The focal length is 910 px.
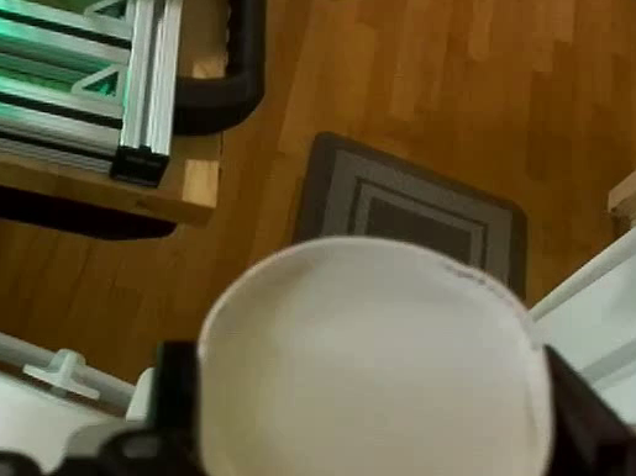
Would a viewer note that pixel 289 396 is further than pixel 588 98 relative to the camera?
No

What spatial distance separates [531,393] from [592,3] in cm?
272.5

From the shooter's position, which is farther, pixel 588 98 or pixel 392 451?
pixel 588 98

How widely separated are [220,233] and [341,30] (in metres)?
0.708

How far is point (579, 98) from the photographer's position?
2.454 m

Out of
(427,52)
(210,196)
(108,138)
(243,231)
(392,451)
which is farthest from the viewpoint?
(427,52)

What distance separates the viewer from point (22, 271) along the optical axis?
157.9 cm

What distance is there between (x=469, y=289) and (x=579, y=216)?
2.142m

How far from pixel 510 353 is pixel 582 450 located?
20 millimetres

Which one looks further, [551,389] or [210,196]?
[210,196]

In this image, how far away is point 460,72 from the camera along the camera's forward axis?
2333mm

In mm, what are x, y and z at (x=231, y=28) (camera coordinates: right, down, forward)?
(-73, -173, 764)

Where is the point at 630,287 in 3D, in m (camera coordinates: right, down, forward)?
(0.204, 0.035, 0.640)

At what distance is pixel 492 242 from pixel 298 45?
0.636 metres

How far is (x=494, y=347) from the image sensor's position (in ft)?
0.505

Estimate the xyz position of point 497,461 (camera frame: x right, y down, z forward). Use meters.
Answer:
(0.027, 0.034, 0.141)

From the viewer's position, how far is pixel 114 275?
165.3 centimetres

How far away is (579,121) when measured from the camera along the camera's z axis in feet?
7.877

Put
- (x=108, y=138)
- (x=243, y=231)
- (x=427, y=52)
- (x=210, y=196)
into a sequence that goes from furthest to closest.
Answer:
(x=427, y=52)
(x=243, y=231)
(x=210, y=196)
(x=108, y=138)

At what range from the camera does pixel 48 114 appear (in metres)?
0.633

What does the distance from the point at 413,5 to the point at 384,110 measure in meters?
0.387

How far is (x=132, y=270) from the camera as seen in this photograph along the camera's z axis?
1.676 m

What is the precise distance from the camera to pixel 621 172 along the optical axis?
7.760 ft
